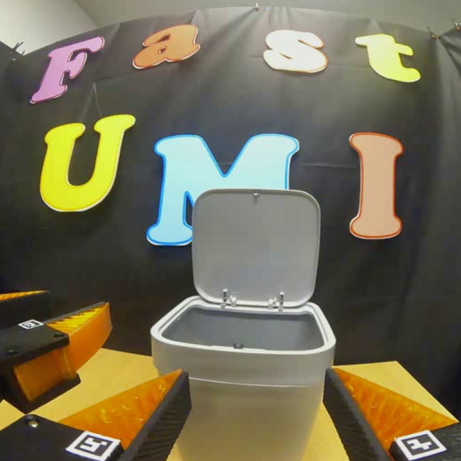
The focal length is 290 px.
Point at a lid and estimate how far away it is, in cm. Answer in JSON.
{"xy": [252, 223], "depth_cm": 40.8}
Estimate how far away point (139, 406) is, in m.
0.101
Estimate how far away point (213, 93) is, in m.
0.624
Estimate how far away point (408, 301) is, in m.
0.680
